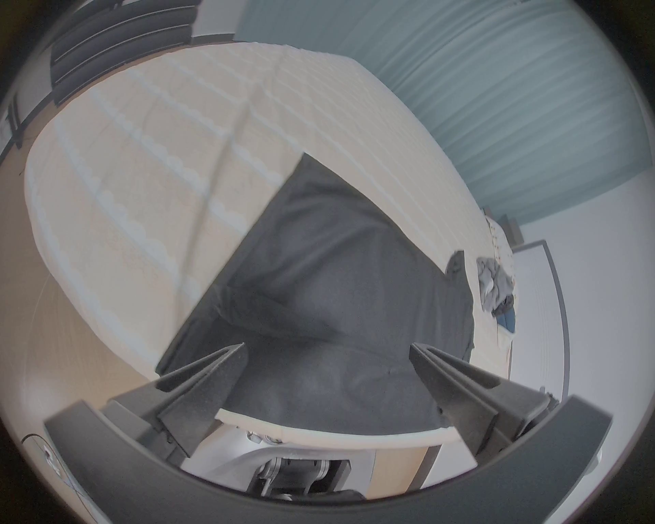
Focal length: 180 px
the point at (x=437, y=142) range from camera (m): 1.092
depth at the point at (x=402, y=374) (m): 0.225
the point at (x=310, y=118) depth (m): 0.269
